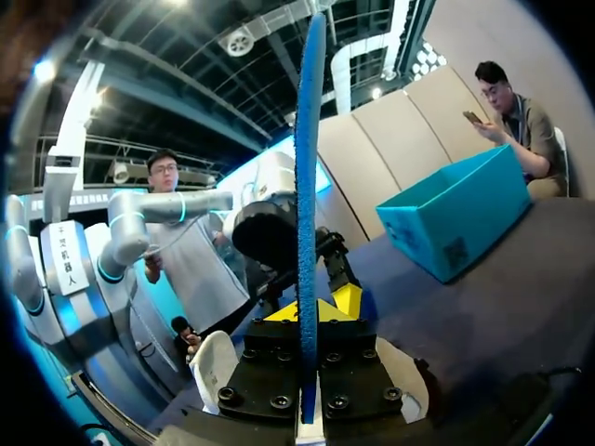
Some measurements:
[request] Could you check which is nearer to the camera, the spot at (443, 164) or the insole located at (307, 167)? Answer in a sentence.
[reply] The insole located at (307, 167) is closest.
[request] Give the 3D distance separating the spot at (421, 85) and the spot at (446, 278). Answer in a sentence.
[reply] I'd say 2.549 m.
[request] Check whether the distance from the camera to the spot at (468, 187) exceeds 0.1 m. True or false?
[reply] true
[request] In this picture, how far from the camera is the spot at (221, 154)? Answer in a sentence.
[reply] It's about 5.819 m away.
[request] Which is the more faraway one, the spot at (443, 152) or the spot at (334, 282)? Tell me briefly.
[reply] The spot at (443, 152), by depth.
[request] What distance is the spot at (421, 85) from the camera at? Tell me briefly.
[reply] 1.622 m.
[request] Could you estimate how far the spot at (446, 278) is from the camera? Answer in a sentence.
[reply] It's about 0.262 m away.
